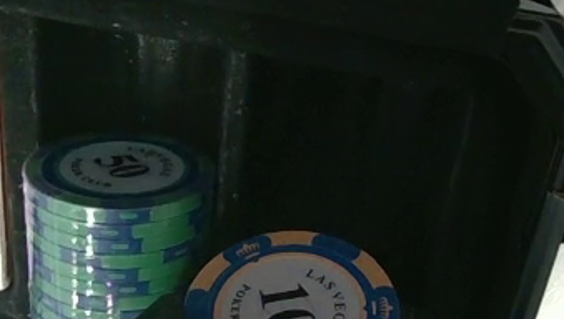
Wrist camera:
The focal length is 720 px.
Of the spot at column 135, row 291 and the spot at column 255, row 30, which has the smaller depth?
spot at column 255, row 30
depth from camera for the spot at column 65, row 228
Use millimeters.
140
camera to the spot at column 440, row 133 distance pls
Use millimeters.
138
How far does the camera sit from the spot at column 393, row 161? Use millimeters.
151
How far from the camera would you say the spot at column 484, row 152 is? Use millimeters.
130
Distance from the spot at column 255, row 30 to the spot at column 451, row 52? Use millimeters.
32
